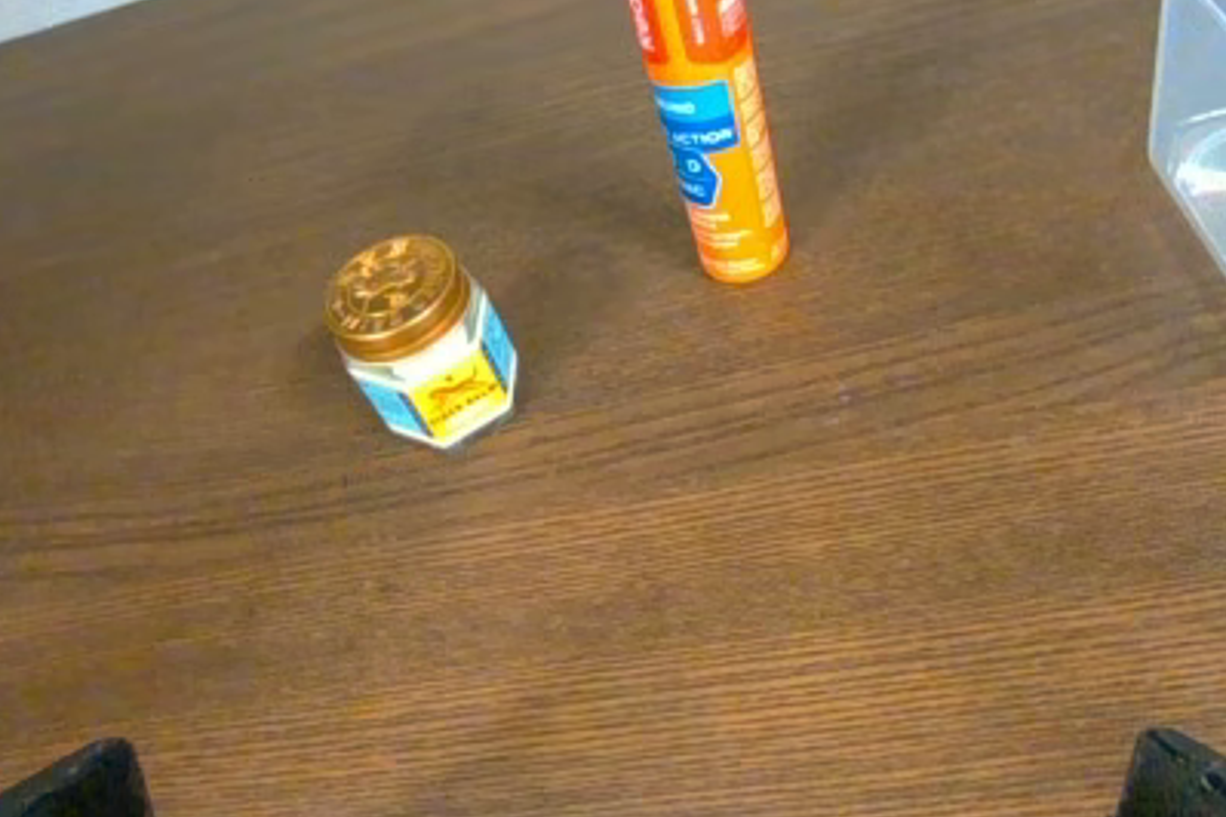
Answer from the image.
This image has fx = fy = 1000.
In the camera's image, would moving the small jar near 413,317 straight to the right head it toward the orange tube near 742,195?
Answer:
Yes.
If the small jar near 413,317 must end up exactly halfway across the photo, which way does it travel, left or right?
Answer:
Right.
